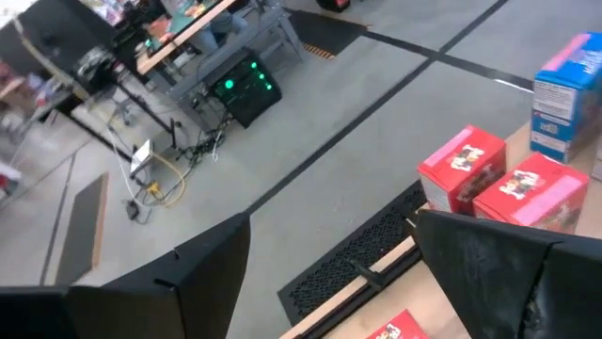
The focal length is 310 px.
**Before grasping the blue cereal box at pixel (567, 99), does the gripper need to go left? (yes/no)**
No.

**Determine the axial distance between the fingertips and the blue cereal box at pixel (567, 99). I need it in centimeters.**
Close to 20.8 cm.

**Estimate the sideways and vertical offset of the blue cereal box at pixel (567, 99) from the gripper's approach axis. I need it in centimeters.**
It's 24.9 cm to the right and 2.2 cm up in the gripper's frame.

